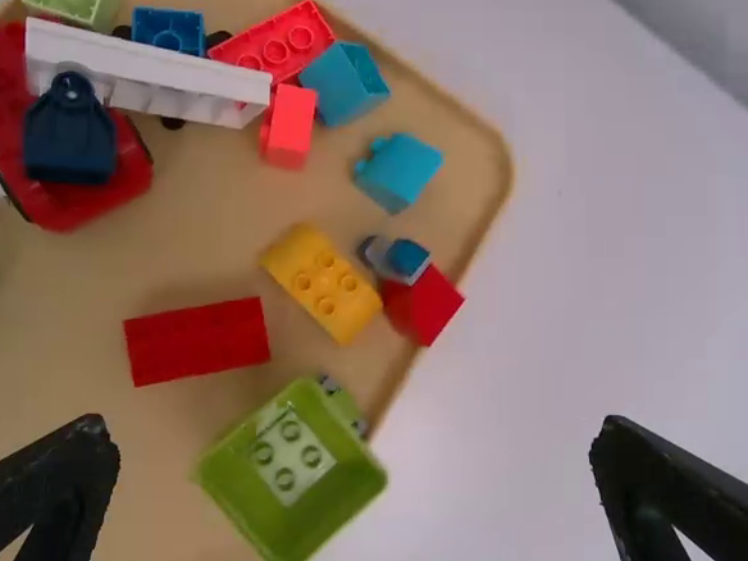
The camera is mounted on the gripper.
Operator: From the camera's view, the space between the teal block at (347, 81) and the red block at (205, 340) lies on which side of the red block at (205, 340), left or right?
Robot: Right
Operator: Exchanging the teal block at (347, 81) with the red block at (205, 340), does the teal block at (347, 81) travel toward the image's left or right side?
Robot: Left
